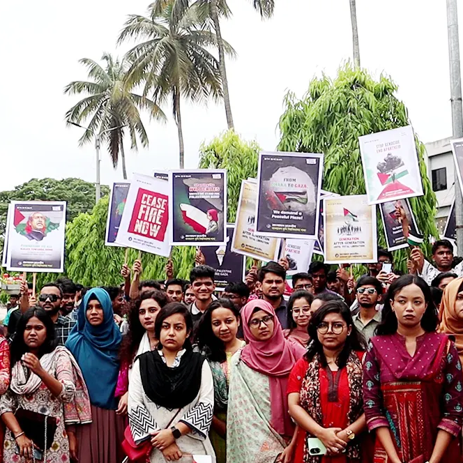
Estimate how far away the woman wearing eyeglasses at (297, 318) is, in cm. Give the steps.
Endpoints: (306, 290), (300, 344)
True size ~ 35.5 cm
Apparent size = sqrt((306 - 300)**2 + (344 - 290)**2) = 54 px
Focal length ~ 800 px
Depth = focal length * true size / apparent size = 800 * 35.5 / 54 = 525.9 cm
